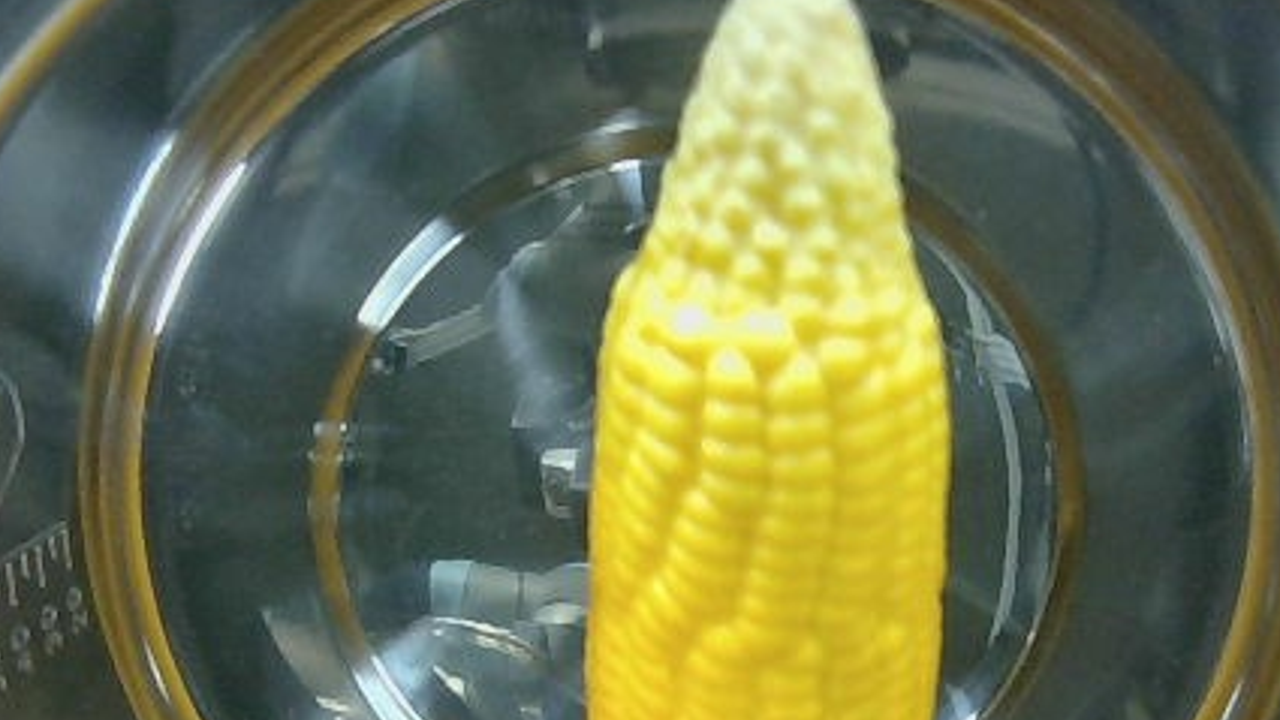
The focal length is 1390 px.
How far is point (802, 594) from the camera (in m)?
0.178
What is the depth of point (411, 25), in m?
0.205
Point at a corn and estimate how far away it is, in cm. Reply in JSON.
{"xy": [769, 444], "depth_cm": 15.7}
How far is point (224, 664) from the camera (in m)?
0.243
